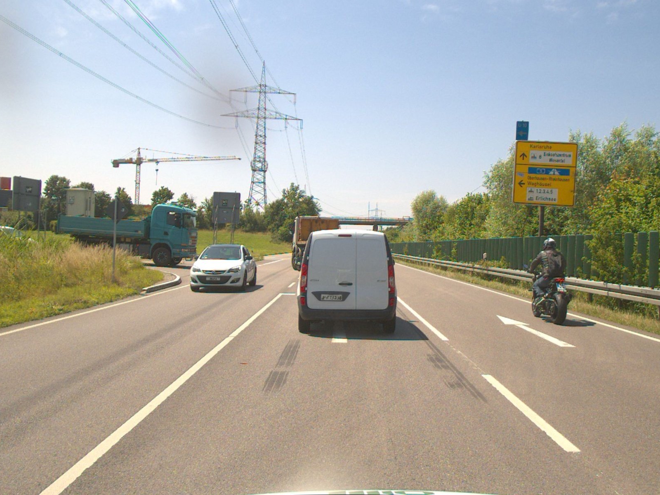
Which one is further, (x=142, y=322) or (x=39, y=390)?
(x=142, y=322)

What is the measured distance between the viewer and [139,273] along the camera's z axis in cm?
2625

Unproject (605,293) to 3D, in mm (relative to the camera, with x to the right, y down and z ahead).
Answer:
(6898, 1099, 16519)

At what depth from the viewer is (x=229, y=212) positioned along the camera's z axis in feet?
188

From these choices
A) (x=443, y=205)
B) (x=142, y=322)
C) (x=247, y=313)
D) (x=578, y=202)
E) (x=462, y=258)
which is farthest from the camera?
(x=443, y=205)

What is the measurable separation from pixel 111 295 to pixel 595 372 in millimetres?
13475

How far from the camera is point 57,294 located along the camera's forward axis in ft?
59.6

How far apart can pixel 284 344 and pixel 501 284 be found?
1708cm

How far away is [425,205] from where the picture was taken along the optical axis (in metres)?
71.3

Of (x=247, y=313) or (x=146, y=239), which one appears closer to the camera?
(x=247, y=313)

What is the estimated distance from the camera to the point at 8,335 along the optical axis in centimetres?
1112

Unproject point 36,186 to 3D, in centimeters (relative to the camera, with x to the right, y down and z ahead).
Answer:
(-1517, -302, 3476)

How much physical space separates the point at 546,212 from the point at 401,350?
22.3 metres

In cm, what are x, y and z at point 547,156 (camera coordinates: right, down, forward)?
(893, -357, 2715)

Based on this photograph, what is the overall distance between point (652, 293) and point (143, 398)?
11564 mm

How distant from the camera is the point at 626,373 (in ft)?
26.9

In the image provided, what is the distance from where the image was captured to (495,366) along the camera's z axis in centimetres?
861

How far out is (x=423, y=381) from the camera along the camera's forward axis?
25.0 ft

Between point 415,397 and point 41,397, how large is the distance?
371 cm

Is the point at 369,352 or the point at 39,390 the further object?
the point at 369,352

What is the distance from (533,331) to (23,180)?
2924 centimetres

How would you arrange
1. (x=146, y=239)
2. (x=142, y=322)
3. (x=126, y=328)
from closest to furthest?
(x=126, y=328)
(x=142, y=322)
(x=146, y=239)

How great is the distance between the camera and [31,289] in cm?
1803
